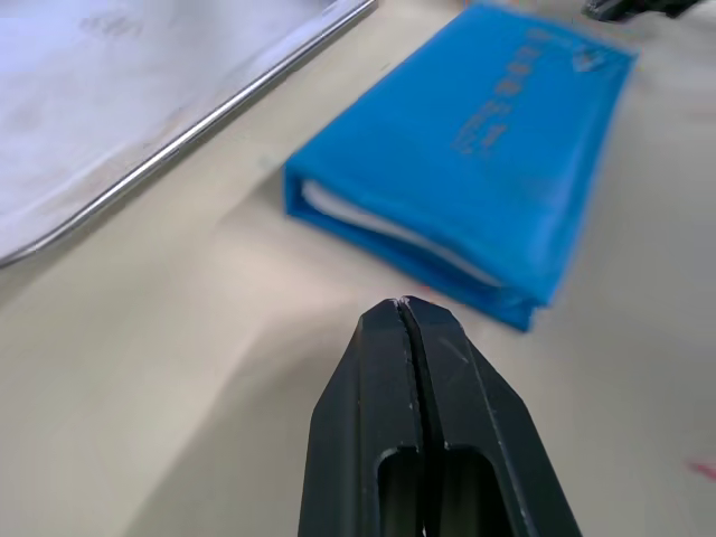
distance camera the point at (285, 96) 17.4 cm
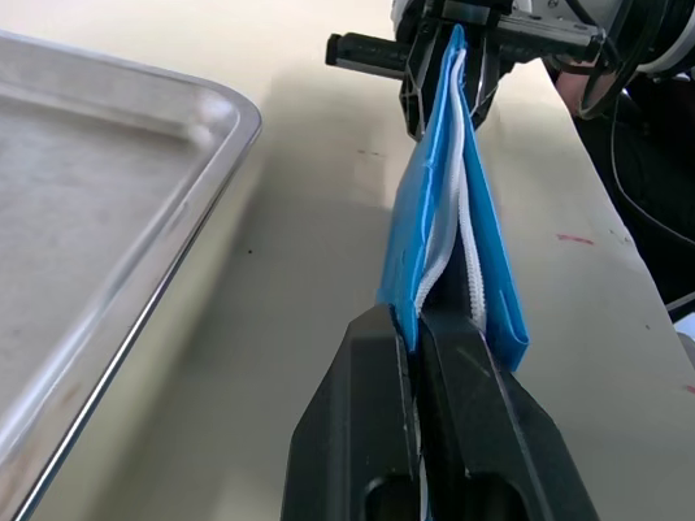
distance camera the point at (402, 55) 23.2 cm
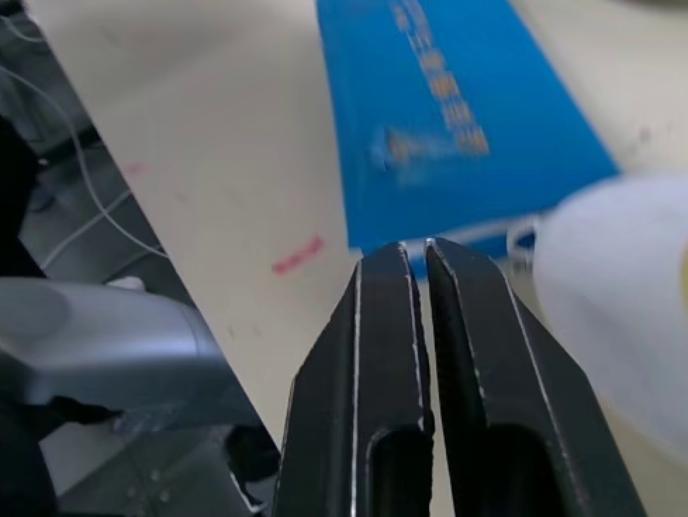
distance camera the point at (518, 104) 18.0 cm
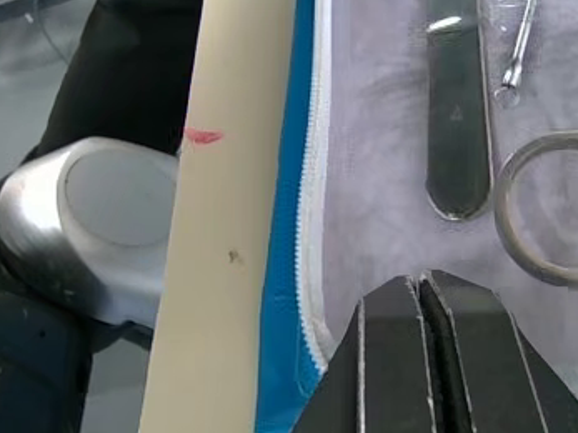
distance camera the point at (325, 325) 10.4 cm
